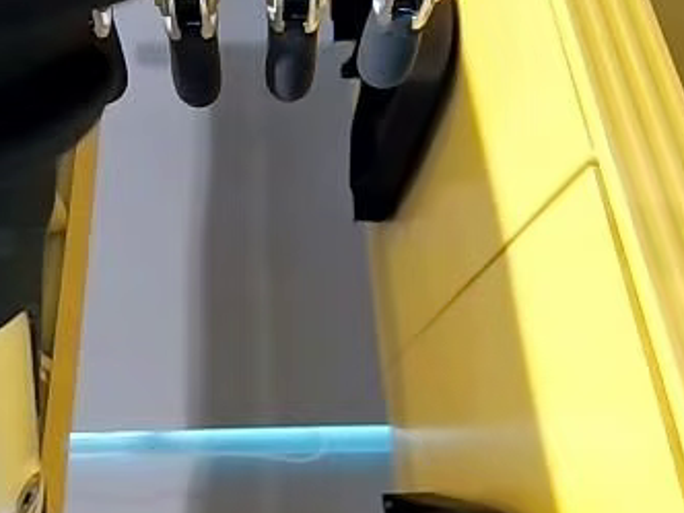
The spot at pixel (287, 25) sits 0.168 m from the camera.
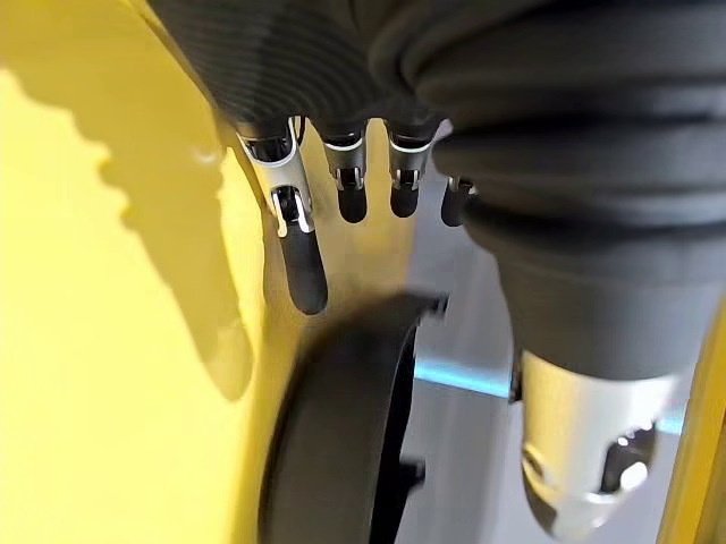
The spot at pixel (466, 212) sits 0.065 m from the camera.
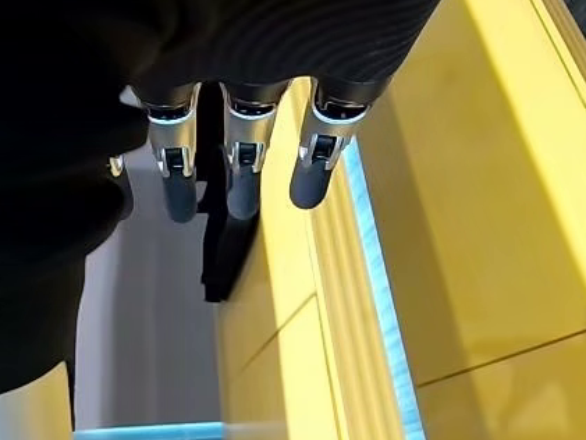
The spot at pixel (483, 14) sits 0.638 m from the camera.
